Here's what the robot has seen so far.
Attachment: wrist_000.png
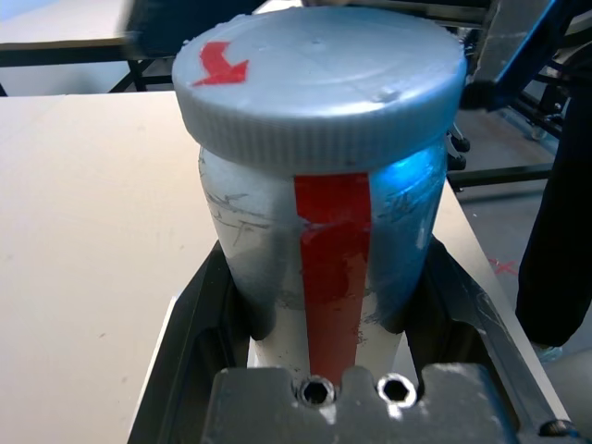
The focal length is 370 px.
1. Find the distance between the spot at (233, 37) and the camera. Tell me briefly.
Looks like 8.6 cm.
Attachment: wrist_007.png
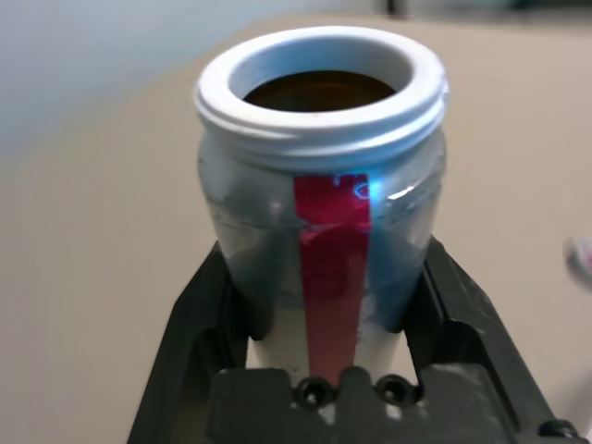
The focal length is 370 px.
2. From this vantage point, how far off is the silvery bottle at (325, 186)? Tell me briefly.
Roughly 6.3 cm.
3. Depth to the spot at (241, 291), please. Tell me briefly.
9.0 cm from the camera.
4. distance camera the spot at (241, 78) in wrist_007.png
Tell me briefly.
Looks like 7.9 cm.
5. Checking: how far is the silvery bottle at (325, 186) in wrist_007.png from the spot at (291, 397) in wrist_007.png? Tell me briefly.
Estimated: 3.6 cm.
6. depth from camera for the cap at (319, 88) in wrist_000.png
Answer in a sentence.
The depth is 6.7 cm.
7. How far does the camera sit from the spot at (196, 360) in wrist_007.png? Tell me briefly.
About 7.5 cm from the camera.
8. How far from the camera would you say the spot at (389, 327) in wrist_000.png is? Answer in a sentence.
That's 10.7 cm.
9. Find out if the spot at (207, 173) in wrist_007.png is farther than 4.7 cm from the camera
yes
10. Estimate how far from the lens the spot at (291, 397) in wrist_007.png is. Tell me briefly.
6.0 cm or so.
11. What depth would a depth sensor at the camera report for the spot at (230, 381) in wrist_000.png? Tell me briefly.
Looks like 7.2 cm.
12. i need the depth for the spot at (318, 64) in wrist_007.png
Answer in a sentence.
Its depth is about 8.7 cm.
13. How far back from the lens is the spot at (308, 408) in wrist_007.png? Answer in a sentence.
The spot at (308, 408) in wrist_007.png sits about 5.9 cm away.
